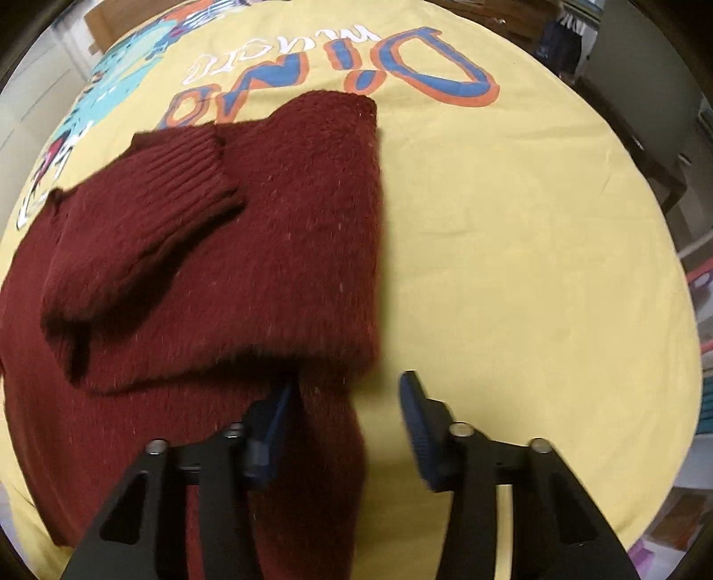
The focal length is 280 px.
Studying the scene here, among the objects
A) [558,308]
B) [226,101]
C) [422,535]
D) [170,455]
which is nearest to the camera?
[170,455]

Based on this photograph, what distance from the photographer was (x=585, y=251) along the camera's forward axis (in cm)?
12.8

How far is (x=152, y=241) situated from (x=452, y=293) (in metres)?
0.153

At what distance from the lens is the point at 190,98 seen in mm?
193

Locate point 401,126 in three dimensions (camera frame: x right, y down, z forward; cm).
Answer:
(3.4, -12.1, 15.6)

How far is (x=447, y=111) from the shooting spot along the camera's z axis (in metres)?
0.160

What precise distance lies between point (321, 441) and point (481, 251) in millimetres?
120

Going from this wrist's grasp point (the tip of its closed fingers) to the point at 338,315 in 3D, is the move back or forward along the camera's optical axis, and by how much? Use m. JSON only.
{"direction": "back", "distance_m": 0.033}

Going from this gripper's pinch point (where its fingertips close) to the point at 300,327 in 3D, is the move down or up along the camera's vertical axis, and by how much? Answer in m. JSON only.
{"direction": "up", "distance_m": 0.029}

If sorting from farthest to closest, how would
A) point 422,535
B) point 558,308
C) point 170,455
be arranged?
point 558,308 > point 422,535 > point 170,455

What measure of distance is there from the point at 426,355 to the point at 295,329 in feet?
0.204

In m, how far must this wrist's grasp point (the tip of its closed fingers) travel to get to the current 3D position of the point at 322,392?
0.025

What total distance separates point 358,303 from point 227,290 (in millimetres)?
55

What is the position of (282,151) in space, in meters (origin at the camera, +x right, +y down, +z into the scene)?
(-0.036, -0.079, 0.123)

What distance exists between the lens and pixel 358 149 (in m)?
0.120

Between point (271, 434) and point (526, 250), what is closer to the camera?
point (271, 434)

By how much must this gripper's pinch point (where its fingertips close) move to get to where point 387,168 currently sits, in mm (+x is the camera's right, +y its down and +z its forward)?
(20, -117, 18)

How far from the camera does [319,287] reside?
97 mm

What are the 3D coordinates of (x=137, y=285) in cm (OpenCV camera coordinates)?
(-11.1, -1.0, 11.0)

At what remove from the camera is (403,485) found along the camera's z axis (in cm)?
10.6

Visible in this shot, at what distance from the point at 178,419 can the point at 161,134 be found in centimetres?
21.7

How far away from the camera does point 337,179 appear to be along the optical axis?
0.112 m

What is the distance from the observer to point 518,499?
0.054 metres

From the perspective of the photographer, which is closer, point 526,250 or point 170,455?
point 170,455

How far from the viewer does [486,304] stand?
4.90 inches

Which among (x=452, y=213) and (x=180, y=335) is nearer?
(x=180, y=335)

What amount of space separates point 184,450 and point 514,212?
19.3 cm
